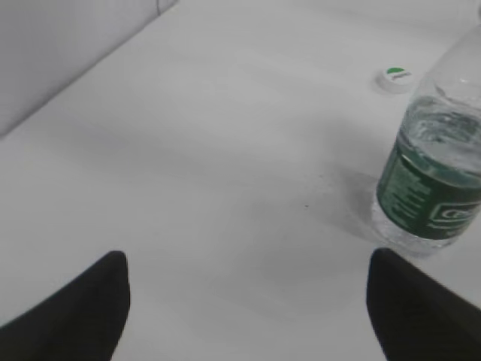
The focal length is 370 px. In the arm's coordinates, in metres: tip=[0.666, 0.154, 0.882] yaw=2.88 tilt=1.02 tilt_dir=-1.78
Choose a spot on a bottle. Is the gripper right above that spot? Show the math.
Bottle: at (426, 203)
Going straight down, the gripper lands at: (261, 358)
Error right in the image: about 0.107 m
Error up in the image: about 0.081 m
Image right, in the arm's axes = (cos(yaw), sin(yaw)) = (cos(2.88), sin(2.88)) = (-0.966, 0.259)
Image up, in the arm's axes = (-sin(yaw), cos(yaw)) = (-0.259, -0.966)
Move = error right * image right + error up * image up = 0.107 * (-0.966, 0.259) + 0.081 * (-0.259, -0.966) = (-0.124, -0.051) m
New position = tip + move = (0.666, 0.154) + (-0.124, -0.051) = (0.542, 0.103) m
Length of the move = sqrt((-0.124)^2 + (-0.051)^2) = 0.134 m
Lined up (within 0.02 m)? 0.134 >= 0.02, so no
